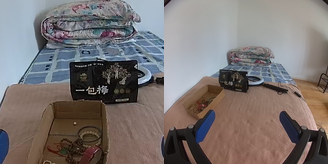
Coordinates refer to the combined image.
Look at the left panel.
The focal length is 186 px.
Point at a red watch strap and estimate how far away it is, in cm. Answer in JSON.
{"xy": [90, 155], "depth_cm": 36.8}
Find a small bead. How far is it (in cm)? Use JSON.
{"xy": [75, 123], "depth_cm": 55.4}
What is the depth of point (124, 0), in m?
1.686
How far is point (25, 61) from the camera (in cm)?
107.1
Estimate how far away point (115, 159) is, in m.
0.421
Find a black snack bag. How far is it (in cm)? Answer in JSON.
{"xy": [104, 81], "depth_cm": 63.1}
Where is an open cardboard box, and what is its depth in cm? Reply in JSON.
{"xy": [41, 151], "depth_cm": 44.1}
